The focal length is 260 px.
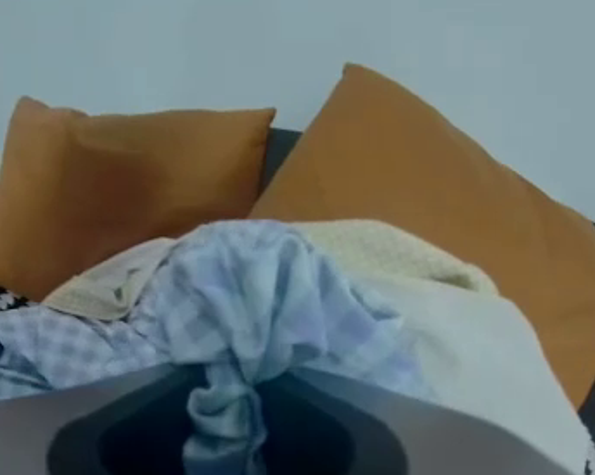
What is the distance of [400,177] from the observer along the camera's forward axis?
0.26 meters

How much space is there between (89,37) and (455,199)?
32.69 inches

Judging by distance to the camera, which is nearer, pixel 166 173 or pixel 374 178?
pixel 374 178

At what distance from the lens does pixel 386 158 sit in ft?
0.87

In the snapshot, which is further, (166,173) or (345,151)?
(166,173)

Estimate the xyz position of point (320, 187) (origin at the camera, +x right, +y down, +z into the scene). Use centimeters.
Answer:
(2.4, -4.9, 25.9)

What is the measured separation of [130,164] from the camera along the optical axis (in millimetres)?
300

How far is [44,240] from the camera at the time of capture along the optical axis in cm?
26.9

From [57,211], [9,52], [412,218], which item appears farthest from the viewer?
[9,52]

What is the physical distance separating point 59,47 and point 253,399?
93.0 centimetres

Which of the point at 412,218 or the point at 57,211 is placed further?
the point at 57,211

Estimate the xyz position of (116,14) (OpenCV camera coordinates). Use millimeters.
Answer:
(-384, -534, 396)

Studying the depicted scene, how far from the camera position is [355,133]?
10.89 inches

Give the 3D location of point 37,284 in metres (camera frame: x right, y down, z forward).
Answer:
(-0.382, 0.075, 0.263)

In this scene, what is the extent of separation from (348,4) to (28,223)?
636mm

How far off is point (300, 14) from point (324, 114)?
0.26 m

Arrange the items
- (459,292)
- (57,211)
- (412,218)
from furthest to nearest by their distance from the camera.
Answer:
(57,211), (412,218), (459,292)

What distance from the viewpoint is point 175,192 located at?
318 millimetres

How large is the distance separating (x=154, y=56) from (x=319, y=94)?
0.37 meters

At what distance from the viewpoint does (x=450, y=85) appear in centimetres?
39.1

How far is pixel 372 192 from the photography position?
25.5cm

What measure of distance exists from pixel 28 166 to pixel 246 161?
1.201ft

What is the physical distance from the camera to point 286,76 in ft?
1.42
